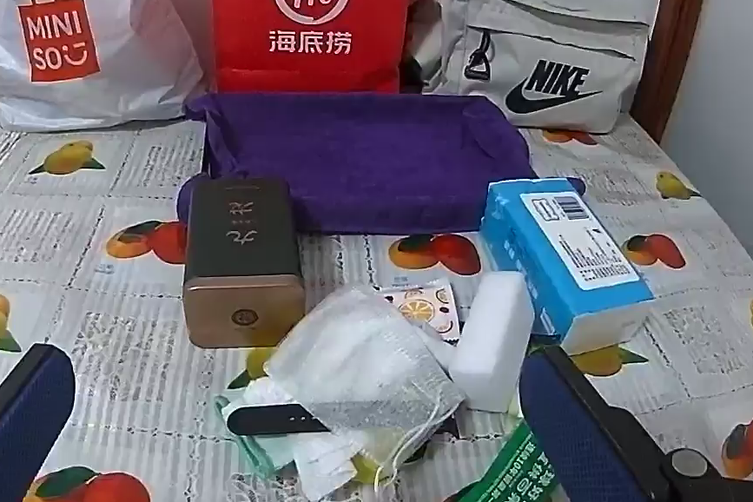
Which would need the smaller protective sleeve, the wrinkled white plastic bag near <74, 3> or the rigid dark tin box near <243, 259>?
the rigid dark tin box
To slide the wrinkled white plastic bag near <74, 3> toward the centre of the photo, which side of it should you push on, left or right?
left
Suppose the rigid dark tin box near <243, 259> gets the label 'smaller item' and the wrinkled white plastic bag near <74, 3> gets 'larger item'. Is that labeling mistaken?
no
